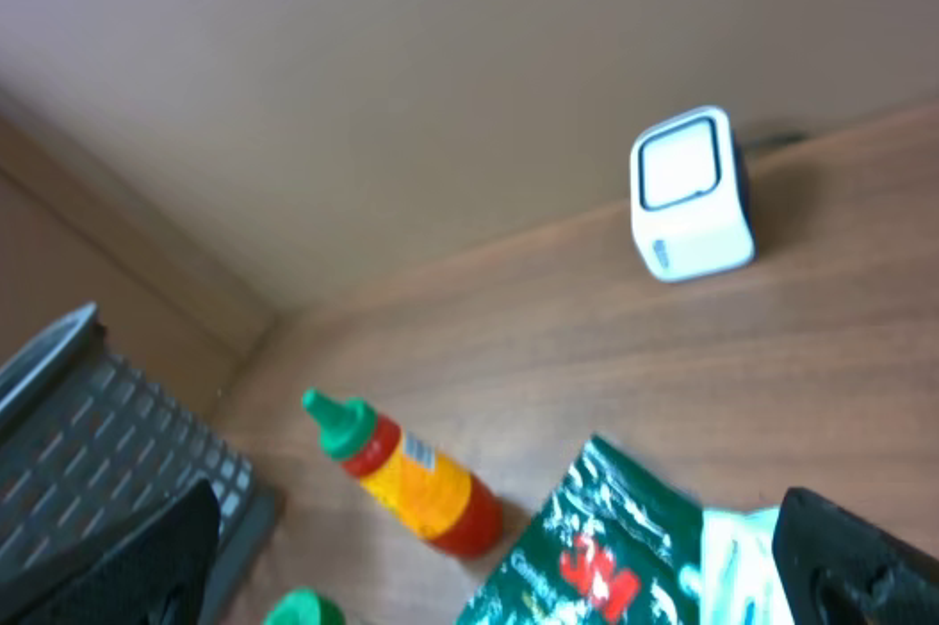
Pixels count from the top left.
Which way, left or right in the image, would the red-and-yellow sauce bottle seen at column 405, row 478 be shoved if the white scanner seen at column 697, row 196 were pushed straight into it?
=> left
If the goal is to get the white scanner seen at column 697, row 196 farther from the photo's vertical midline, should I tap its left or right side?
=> left
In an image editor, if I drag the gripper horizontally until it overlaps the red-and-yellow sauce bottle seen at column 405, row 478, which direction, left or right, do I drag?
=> left
